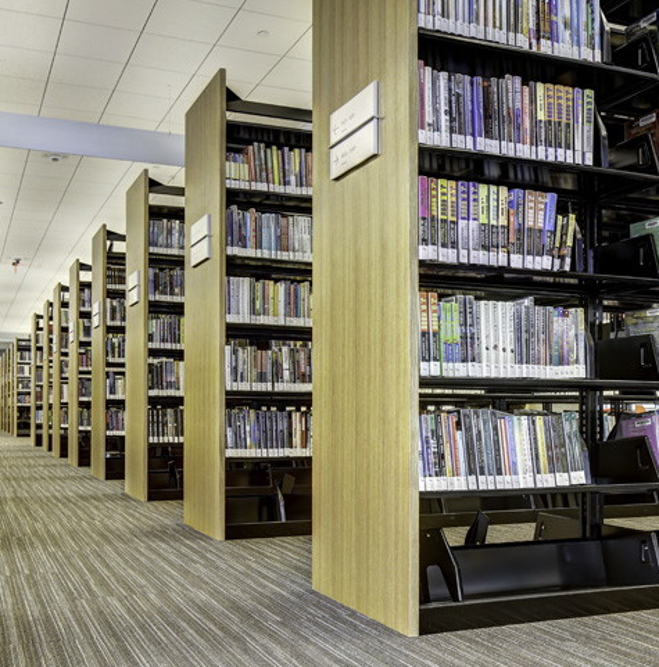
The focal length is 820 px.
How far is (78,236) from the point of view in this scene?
12.7 m

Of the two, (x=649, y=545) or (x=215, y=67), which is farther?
(x=215, y=67)

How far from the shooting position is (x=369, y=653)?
2.53 meters

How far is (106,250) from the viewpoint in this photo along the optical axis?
25.3 feet

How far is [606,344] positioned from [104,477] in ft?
19.9

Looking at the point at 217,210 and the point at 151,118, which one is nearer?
the point at 217,210

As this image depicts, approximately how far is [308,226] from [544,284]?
6.26 feet

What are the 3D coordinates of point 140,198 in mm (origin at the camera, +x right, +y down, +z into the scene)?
(-1484, -1057, 6338)

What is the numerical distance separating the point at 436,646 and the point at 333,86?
7.02 ft

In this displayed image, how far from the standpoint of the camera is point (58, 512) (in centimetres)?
578

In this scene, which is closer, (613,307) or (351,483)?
(351,483)

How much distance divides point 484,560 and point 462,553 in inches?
4.0

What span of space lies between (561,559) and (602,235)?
1.44 metres

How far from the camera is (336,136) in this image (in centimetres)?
326

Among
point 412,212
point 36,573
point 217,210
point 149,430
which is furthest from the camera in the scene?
point 149,430

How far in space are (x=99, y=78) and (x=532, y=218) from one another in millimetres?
4779

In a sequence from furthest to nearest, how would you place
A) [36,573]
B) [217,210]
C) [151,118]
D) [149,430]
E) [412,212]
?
[151,118], [149,430], [217,210], [36,573], [412,212]

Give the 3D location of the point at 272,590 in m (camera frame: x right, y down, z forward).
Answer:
(-0.24, 1.06, 3.36)

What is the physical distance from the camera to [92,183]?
9529 millimetres

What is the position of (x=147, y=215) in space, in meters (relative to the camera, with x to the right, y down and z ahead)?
(-1.39, -0.90, 6.18)

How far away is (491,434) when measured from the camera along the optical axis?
3000mm

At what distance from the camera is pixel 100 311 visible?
25.7 ft

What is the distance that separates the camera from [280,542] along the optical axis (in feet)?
15.0
